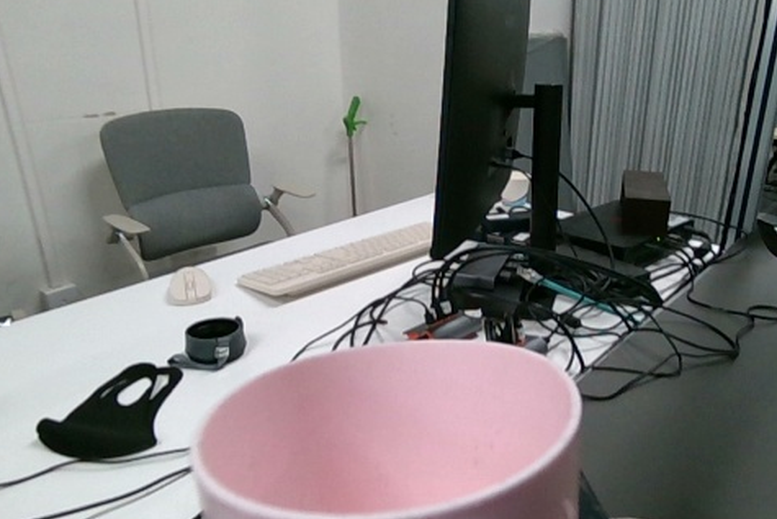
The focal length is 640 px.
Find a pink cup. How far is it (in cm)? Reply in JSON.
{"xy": [393, 482], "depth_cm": 15.0}
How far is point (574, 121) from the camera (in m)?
2.614
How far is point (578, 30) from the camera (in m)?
2.491
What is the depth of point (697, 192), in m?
2.383
